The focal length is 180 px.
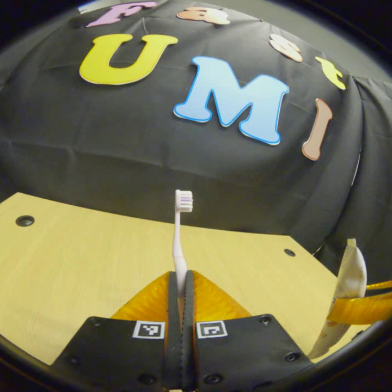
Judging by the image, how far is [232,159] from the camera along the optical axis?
1.912 ft

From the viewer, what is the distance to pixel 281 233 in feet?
2.231

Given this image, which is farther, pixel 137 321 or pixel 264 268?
pixel 264 268

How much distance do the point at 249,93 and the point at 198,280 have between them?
2.124 feet

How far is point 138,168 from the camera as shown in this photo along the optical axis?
0.517m

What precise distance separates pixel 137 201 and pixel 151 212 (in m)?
0.068

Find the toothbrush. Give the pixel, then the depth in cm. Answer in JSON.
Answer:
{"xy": [180, 262], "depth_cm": 13.9}

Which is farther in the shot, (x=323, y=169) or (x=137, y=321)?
(x=323, y=169)

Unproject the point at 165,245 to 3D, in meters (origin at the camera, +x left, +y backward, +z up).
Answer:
(0.079, -0.442, -0.148)

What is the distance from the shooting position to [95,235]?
36.9 cm

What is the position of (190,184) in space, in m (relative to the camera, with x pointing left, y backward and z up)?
(0.017, -0.579, 0.042)

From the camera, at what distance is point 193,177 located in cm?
57.3

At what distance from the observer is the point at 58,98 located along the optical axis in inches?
13.39

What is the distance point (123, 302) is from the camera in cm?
22.1

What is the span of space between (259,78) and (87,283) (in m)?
0.840

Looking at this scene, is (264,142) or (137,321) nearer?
(137,321)

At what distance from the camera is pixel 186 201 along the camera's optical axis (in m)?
0.174

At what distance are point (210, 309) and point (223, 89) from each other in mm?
632
